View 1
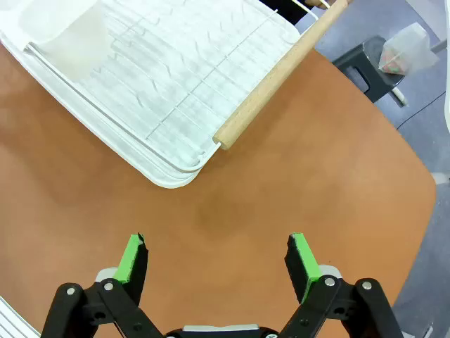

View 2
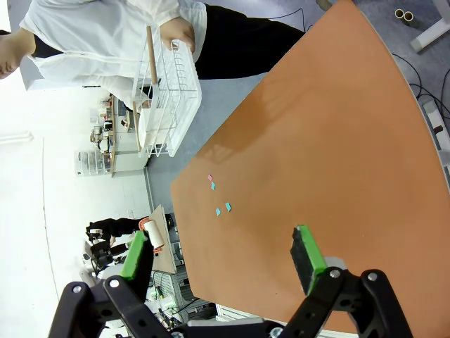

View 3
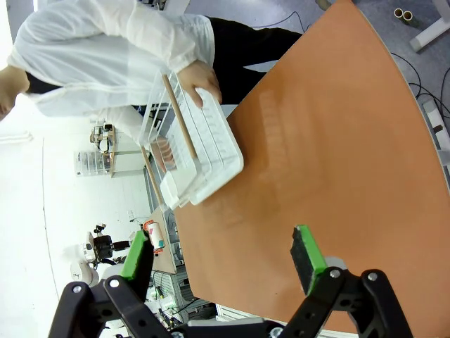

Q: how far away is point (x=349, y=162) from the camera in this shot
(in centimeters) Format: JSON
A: {"estimate_cm": 40.3}
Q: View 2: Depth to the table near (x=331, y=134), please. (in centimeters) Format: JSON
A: {"estimate_cm": 43.9}
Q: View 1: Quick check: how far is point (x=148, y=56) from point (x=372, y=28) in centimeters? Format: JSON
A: {"estimate_cm": 159.1}
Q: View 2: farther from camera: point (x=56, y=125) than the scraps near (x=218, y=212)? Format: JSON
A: {"estimate": true}
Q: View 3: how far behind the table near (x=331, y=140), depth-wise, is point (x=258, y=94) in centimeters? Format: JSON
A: {"estimate_cm": 19.4}
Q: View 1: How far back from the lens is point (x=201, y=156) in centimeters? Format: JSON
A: {"estimate_cm": 29.3}
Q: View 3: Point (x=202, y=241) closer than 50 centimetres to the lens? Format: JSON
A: {"estimate": false}
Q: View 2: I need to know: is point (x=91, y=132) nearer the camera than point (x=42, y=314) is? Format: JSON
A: {"estimate": false}
